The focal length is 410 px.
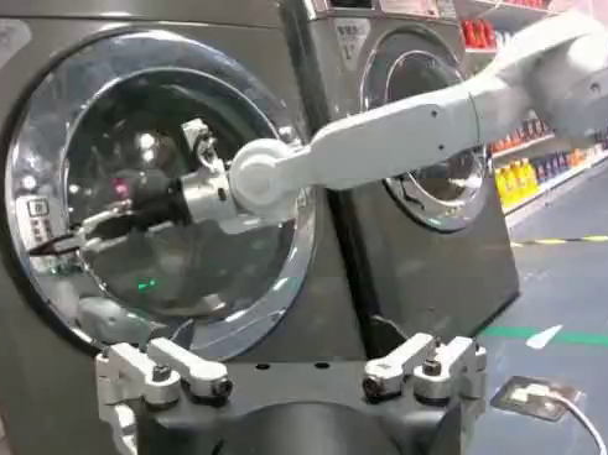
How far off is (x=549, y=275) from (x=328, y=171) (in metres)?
1.39

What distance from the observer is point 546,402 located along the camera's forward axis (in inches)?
32.74

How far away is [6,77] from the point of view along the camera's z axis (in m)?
0.53

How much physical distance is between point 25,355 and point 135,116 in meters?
0.40

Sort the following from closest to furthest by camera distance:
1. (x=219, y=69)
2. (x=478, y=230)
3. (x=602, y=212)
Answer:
(x=219, y=69), (x=478, y=230), (x=602, y=212)

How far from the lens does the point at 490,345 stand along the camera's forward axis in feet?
3.64

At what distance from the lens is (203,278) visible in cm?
70.6

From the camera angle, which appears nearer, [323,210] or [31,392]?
[31,392]

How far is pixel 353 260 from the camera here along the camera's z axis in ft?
3.15

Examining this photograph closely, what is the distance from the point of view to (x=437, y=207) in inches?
43.91

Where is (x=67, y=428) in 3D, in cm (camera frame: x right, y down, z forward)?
(-32.6, 27.8, 53.0)

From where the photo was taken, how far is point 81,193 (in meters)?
0.59

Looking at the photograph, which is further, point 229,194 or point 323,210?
point 323,210

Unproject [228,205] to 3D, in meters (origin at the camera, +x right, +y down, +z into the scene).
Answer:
(-0.093, -0.026, 0.489)

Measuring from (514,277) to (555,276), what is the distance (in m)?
0.20

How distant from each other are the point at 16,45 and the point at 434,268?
3.312 ft

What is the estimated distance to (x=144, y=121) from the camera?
0.67 m
